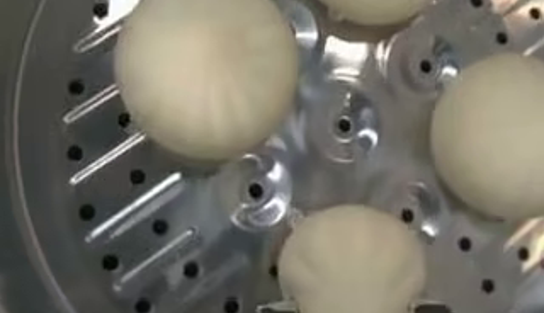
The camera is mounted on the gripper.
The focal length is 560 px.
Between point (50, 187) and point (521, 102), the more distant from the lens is point (50, 187).
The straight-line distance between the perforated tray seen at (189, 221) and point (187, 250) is 1.2 cm.
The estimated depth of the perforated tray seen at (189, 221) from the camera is 24.0 cm.
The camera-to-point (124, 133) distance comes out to 24.4 cm.
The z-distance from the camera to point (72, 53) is 24.8 cm.
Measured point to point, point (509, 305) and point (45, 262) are 19.9 cm apart.
